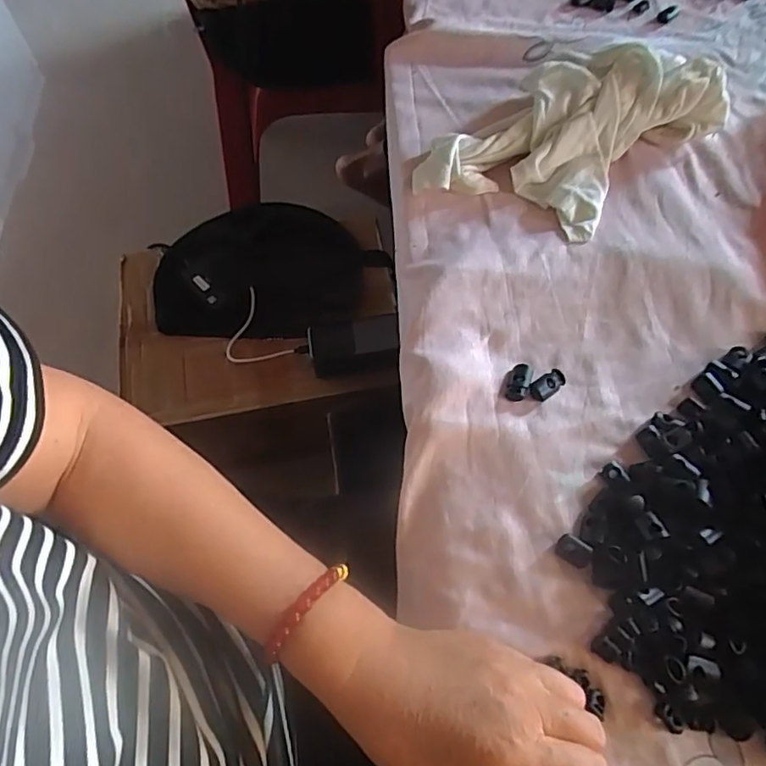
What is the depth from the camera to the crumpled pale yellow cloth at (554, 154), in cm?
47.9
